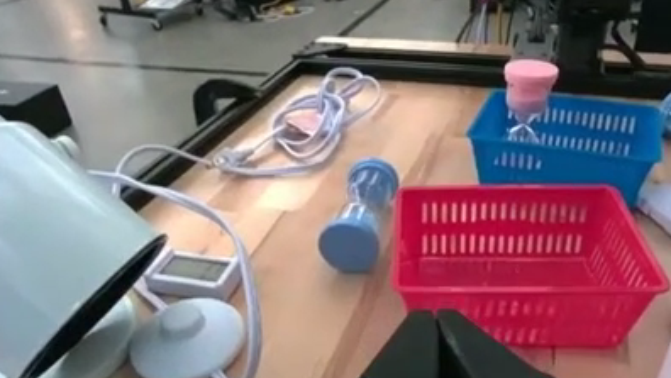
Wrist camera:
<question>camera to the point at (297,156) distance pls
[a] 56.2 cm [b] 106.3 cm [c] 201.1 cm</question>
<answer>a</answer>
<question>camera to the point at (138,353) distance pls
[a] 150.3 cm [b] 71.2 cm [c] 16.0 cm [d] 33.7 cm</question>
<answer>d</answer>
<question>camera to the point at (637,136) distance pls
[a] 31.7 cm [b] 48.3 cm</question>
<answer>b</answer>
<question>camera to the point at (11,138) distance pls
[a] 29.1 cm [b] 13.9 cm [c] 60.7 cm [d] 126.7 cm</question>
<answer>a</answer>
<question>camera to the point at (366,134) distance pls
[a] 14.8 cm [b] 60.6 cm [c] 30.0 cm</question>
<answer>b</answer>
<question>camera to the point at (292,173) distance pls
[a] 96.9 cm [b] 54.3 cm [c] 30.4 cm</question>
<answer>b</answer>
